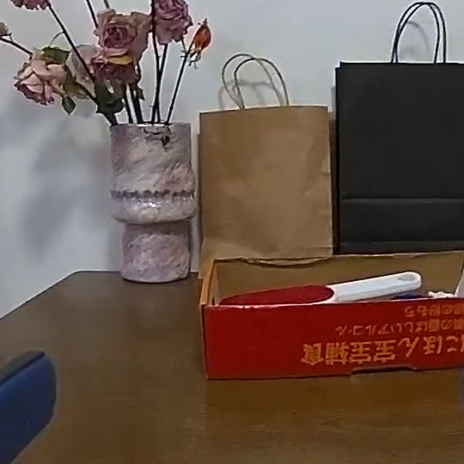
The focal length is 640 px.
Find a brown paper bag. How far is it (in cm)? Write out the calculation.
Location: (265, 180)
Edges: (199, 160), (330, 159)
Apparent size = √((330 − 199)² + (160 − 159)²) = 131 px
Real size ≈ 20.7 cm
Depth = focal length × real size / apparent size = 640 × 20.7 / 131 = 101.1 cm
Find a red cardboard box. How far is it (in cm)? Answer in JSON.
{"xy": [373, 338], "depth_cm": 56.2}
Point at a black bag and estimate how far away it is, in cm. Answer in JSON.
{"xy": [422, 158], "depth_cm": 91.3}
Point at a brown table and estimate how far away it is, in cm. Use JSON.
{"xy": [180, 450], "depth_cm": 42.8}
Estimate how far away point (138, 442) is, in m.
0.440
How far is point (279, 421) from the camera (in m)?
0.475
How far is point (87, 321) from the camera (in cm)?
74.3
